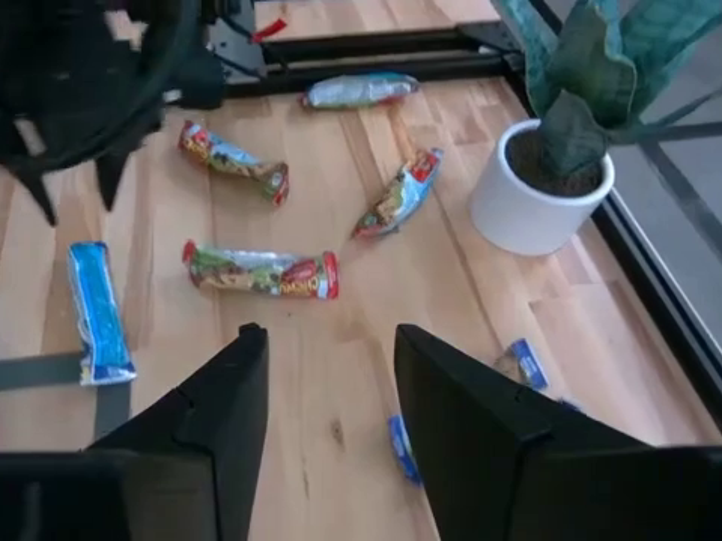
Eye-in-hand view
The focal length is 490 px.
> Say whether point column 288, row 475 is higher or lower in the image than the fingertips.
In the image, point column 288, row 475 appears lower than the fingertips.
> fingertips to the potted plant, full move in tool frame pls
6.4 inches to the right, 2.6 inches up and 8.0 inches forward in the hand's frame.
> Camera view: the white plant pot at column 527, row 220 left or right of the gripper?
The answer is right.
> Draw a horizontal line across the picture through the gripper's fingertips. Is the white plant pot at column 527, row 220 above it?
Yes.
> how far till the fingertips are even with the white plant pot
11.4 inches forward.
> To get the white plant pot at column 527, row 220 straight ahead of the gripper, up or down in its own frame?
For pointing at the white plant pot at column 527, row 220, the required vertical shift in the gripper frame is down.
